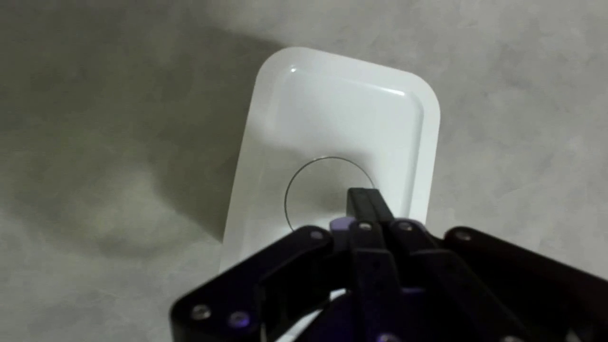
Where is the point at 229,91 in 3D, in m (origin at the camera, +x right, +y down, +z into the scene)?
(-0.074, -0.079, 0.339)

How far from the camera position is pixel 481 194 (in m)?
0.38

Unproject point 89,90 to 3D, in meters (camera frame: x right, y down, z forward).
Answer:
(-0.198, -0.075, 0.321)

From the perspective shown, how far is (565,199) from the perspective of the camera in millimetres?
391

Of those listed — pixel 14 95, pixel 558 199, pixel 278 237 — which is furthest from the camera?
pixel 558 199

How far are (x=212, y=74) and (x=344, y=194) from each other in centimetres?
21.6

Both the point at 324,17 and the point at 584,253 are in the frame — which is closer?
the point at 324,17

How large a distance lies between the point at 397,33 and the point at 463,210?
20.0cm

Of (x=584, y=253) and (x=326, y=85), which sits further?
(x=584, y=253)

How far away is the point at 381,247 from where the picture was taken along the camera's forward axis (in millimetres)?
111

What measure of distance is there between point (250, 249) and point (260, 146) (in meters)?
0.05

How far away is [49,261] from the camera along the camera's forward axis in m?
0.31

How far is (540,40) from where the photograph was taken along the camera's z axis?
0.39m

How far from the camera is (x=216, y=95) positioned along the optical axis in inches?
13.29

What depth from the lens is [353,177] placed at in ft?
0.61

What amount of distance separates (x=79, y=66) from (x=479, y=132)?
404mm

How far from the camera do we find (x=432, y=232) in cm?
36.7

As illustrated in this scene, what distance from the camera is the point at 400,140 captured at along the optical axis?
19.3 cm

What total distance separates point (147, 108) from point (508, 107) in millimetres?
376

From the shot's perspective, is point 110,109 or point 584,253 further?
point 584,253

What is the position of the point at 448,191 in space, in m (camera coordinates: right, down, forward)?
(0.152, 0.020, 0.371)

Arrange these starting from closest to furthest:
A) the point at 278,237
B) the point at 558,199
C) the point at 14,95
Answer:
the point at 278,237 → the point at 14,95 → the point at 558,199

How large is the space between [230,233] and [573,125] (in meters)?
0.41
